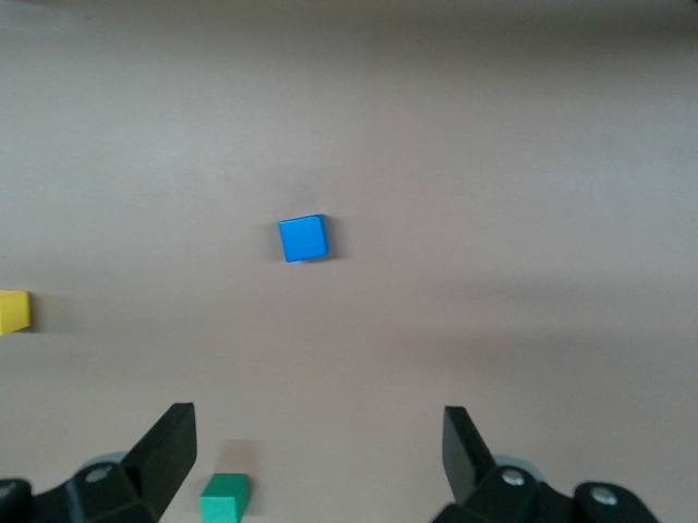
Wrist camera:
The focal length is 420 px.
In a photo editor, should I drag the small matte yellow cube at (15, 316) left or right to bring it horizontally closer to the small matte blue cube at (303, 234)?
right

If a sideways scanning beam hits the small matte blue cube at (303, 234) after the small matte yellow cube at (15, 316), is it travelling toward the right or left?
right

